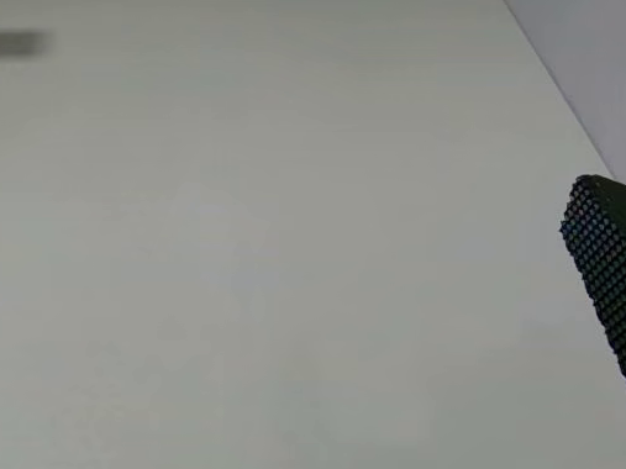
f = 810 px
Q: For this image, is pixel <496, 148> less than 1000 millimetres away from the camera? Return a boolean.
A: true
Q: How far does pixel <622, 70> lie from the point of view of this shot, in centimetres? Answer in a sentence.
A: Relative to the camera, pixel <622, 70> sits at a depth of 50.7 centimetres.
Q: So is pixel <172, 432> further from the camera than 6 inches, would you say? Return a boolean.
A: true
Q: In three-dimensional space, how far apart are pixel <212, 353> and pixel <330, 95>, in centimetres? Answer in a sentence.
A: The Euclidean distance from pixel <212, 353> to pixel <330, 95> measures 24.2 centimetres.
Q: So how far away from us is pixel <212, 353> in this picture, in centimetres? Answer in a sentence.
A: Pixel <212, 353> lies at roughly 36.2 centimetres from the camera.
